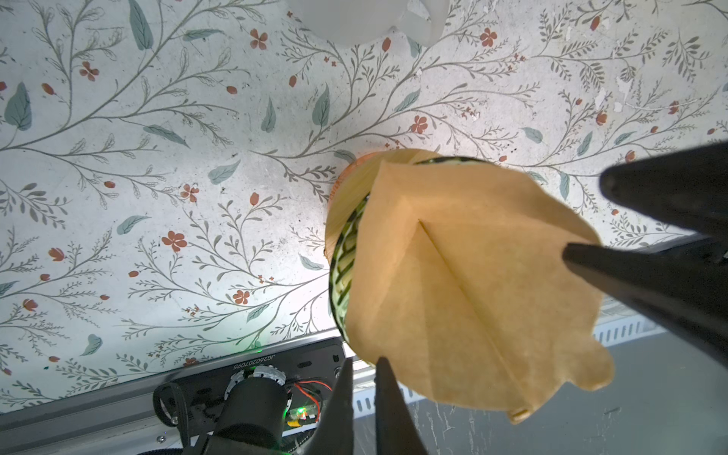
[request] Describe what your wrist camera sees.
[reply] Dark gripper fingers reach in from the right and the bottom, near a piece of brown paper that looks like a coffee filter, over a round holder with a green pattern. Beneath it is a pale surface printed with leafy vines, with part of a whitish, cup-like item at the top edge. Along the bottom are a rail, a dark motor-like part and some red wires.
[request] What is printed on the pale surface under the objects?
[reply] Leafy vines with small reddish-brown flowers
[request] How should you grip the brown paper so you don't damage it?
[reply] Pinch it lightly by an edge, since thin paper can crease or tear.
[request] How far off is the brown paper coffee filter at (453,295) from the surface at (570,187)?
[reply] Around 239 millimeters
